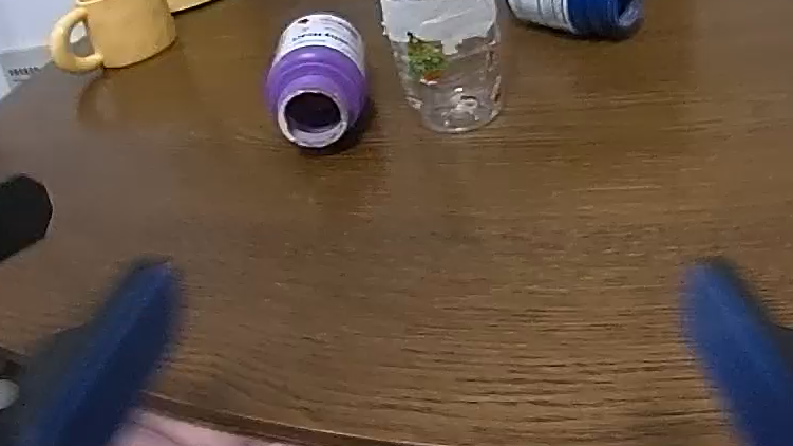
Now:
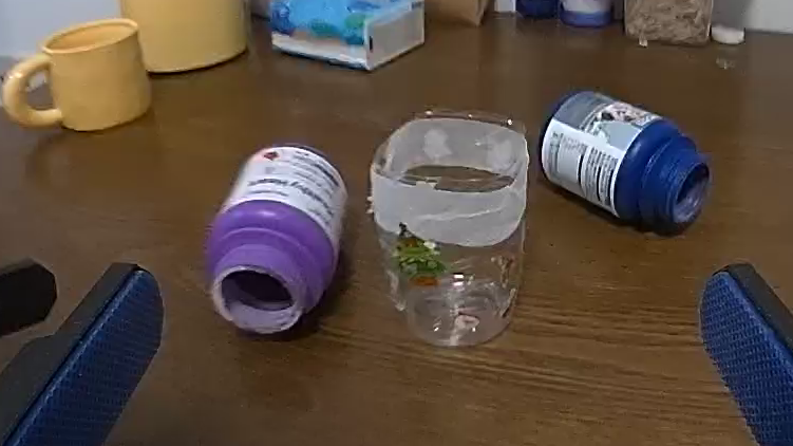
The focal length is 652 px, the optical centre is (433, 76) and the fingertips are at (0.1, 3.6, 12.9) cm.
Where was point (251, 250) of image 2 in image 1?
[304, 80]
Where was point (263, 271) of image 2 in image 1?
[316, 91]
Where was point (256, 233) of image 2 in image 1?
[305, 67]
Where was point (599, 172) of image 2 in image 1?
out of view
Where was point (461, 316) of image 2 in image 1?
[464, 108]
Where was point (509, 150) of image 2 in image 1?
out of view
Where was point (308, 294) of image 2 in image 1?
[351, 110]
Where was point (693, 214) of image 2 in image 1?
[634, 21]
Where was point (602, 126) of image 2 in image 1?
out of view
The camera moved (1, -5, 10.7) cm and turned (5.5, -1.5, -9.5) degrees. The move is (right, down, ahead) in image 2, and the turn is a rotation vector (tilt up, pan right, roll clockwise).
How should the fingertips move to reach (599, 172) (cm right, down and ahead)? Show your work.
In image 1: out of view, so can't triangulate
Depth: about 35.3 cm
Right of the camera: about 9.3 cm
Down from the camera: about 5.4 cm
Offset = (right, down, depth) - fingertips = (9.3, 5.4, 35.3) - (0.1, 3.6, 12.9) = (9.2, 1.8, 22.4) cm
Between the fingers? no
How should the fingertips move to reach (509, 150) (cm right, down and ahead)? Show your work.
In image 1: out of view, so can't triangulate
Depth: about 27.7 cm
Right of the camera = (x - centre x) * depth / focal length = (509 - 433) * 27.7 / 652 = 3.2 cm
Down from the camera = (y - centre y) * depth / focal length = (150 - 76) * 27.7 / 652 = 3.1 cm
Offset = (right, down, depth) - fingertips = (3.2, 3.1, 27.7) - (0.1, 3.6, 12.9) = (3.1, -0.5, 14.8) cm
Between the fingers? no
